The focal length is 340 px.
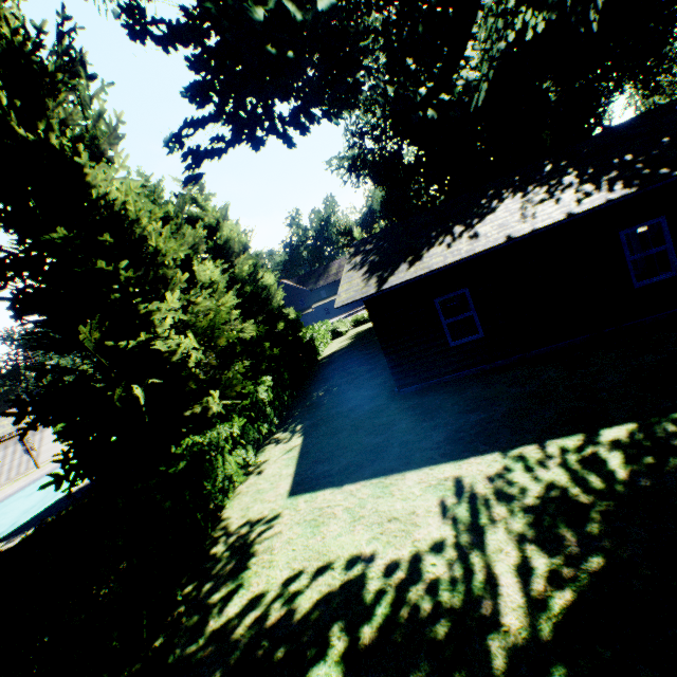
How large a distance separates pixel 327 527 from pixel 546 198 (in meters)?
10.2

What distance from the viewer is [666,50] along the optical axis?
22.8 meters

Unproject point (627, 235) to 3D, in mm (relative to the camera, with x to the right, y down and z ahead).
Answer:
(11785, -4201, 13789)

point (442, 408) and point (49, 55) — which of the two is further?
point (49, 55)

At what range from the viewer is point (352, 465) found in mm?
8109

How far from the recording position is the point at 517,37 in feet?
67.7

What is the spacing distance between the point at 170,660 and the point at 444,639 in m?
3.93

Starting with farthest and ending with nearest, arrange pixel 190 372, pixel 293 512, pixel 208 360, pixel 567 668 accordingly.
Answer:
pixel 208 360, pixel 190 372, pixel 293 512, pixel 567 668

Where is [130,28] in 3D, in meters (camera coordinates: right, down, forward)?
(-5.15, -7.69, 8.38)

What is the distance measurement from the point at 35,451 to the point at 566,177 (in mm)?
42435

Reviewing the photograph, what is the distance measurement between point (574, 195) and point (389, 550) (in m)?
9.63

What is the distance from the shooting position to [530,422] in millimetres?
6992

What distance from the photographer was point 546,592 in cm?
376

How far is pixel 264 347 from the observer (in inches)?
618

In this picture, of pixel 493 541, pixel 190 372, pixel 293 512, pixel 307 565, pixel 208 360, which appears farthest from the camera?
pixel 208 360

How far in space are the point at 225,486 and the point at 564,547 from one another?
690 cm

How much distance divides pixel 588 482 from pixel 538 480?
652mm

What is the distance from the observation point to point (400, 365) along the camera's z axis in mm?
11188

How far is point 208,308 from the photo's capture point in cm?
1230

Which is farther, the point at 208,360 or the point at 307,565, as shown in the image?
the point at 208,360

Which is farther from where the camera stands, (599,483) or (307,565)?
(307,565)

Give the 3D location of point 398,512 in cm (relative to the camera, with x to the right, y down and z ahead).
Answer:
(105, 305, 593)

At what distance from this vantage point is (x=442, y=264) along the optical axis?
8.98 metres
